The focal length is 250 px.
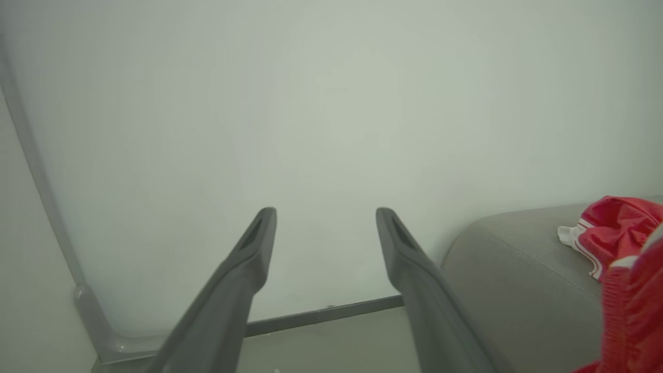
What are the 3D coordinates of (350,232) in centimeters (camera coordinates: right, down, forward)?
(4.6, 12.5, 62.3)

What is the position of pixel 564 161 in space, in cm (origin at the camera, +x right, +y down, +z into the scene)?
(67.1, -5.7, 71.4)

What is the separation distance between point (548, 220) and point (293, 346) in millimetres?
687

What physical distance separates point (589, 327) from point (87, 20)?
2.990 ft

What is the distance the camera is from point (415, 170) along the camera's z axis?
60.3 centimetres

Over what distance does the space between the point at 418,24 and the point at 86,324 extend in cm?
87.3

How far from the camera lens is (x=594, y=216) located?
47.2cm

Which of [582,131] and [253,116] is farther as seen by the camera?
[582,131]

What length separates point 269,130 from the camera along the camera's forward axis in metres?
0.489

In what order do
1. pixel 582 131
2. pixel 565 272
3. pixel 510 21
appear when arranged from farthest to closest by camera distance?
pixel 582 131
pixel 510 21
pixel 565 272

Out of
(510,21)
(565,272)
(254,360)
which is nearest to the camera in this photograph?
(565,272)

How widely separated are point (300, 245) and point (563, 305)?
1.666 ft

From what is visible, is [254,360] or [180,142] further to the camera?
[254,360]

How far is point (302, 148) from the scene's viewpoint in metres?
0.518

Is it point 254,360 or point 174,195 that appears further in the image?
point 254,360

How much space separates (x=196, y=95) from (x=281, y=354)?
610 millimetres

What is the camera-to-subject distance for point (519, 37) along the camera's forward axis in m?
0.543

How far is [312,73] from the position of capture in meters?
0.471

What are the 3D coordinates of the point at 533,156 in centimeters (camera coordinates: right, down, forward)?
(54.2, -6.7, 67.6)

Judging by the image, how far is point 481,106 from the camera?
582mm

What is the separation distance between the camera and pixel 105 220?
0.468 metres

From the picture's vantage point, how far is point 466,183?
653 mm

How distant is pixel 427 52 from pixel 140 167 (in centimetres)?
59.1
